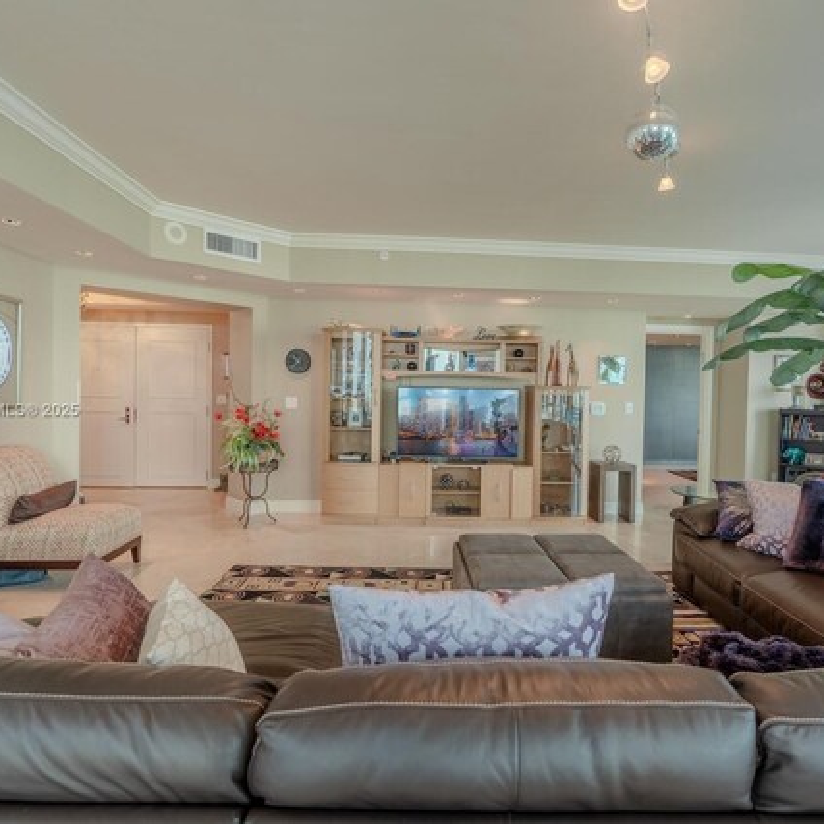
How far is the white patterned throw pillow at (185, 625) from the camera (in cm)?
128.6
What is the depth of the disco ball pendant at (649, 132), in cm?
234.4
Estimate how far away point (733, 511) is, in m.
3.428
